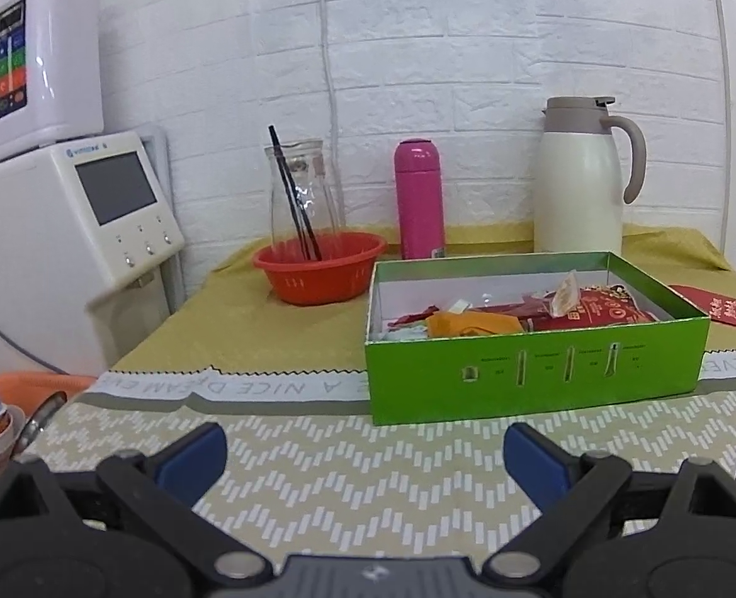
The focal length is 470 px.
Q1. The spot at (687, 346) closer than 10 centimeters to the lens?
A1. nope

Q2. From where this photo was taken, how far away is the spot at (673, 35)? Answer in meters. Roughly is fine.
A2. I'd estimate 0.55 meters.

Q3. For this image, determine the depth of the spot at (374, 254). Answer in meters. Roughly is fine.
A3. The camera is 0.60 meters from the spot at (374, 254).

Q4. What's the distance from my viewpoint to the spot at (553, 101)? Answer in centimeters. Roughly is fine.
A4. It's 57 centimeters away.

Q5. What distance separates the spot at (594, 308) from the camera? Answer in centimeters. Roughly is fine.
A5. I'd say 37 centimeters.

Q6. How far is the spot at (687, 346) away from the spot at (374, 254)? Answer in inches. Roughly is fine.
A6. It's about 15 inches.

